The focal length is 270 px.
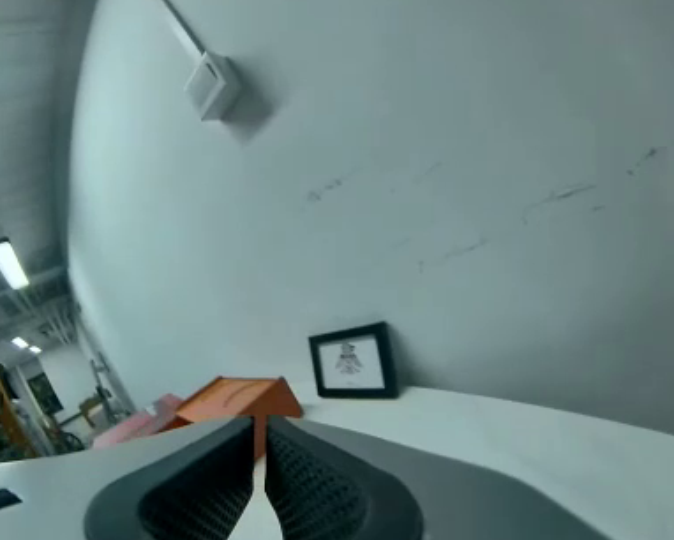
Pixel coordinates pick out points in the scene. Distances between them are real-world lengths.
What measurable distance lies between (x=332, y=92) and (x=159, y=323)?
3.291ft

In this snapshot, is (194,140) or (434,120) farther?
(194,140)

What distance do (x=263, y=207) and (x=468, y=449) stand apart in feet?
1.46

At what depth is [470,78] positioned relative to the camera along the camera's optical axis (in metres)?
0.26

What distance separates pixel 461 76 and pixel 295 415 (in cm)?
51.9

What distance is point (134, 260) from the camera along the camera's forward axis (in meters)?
0.84

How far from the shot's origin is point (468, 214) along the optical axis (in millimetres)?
312

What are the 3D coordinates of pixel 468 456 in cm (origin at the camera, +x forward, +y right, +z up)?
(23.5, 14.3, -17.9)

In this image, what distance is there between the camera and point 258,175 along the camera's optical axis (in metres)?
0.43

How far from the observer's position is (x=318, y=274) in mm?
440

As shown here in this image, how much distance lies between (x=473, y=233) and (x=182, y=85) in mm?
594

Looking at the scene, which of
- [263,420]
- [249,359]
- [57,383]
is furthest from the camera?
[57,383]

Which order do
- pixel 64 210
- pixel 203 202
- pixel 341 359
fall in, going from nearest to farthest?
pixel 341 359 → pixel 203 202 → pixel 64 210

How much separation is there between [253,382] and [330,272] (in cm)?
26.2

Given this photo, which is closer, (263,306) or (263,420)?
(263,420)

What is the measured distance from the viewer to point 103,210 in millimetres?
886

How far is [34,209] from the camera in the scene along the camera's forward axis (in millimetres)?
1397

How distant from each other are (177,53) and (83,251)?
1.76 metres

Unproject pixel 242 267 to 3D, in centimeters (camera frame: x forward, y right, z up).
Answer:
(52.7, -19.3, 0.7)

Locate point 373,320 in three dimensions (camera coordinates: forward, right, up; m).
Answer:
(0.417, 0.057, -0.076)

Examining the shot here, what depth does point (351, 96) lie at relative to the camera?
1.061 feet

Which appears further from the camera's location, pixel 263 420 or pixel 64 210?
pixel 64 210

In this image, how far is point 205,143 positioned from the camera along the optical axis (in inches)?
18.26
